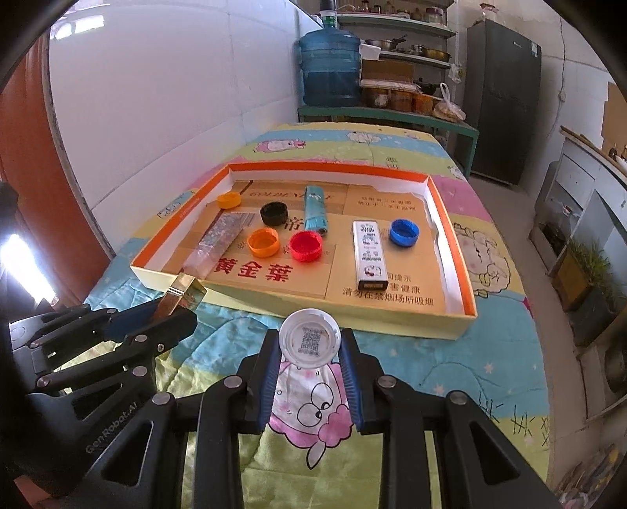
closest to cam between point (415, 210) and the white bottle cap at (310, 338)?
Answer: The white bottle cap at (310, 338), I think.
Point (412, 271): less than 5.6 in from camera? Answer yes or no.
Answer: no
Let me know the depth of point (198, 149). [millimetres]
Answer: 390 mm from the camera.
